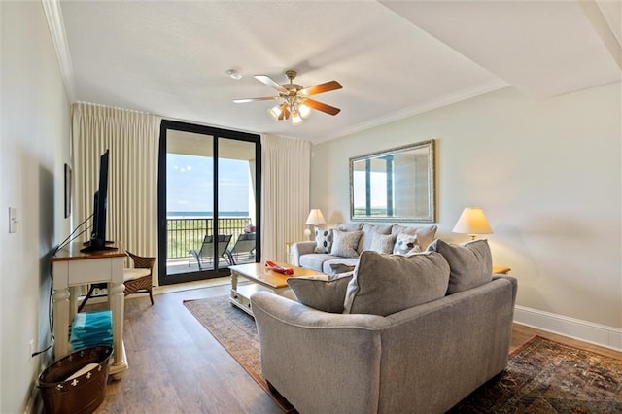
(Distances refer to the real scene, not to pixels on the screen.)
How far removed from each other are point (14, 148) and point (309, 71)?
2384 millimetres

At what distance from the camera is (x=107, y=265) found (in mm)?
2090

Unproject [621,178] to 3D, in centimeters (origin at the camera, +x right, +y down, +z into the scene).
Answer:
(265, -24, 260)

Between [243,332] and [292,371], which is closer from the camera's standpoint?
[292,371]

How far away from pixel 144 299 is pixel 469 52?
4.42 m

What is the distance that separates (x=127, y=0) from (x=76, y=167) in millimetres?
2746

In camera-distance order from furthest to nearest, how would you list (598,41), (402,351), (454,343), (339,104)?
(339,104) > (598,41) > (454,343) > (402,351)

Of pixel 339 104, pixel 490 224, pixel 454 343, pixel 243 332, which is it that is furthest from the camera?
pixel 339 104

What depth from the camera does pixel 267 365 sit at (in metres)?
1.90

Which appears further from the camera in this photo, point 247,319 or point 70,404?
point 247,319

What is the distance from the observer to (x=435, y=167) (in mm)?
3977

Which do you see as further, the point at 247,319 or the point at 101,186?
the point at 247,319

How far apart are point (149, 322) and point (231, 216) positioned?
102 inches

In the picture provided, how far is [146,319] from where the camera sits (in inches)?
128

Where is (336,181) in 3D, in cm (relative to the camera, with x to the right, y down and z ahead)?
(48, -48, 564)

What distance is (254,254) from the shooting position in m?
5.74

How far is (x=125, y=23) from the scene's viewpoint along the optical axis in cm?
231

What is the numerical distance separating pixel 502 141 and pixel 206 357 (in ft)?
11.9

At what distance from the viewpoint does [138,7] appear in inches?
84.0

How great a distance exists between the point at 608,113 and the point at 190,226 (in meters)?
5.45

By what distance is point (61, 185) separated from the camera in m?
3.03

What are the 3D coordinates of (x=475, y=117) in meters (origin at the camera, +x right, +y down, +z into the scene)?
(1.93, -1.05, 3.57)

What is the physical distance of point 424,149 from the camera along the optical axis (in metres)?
4.10
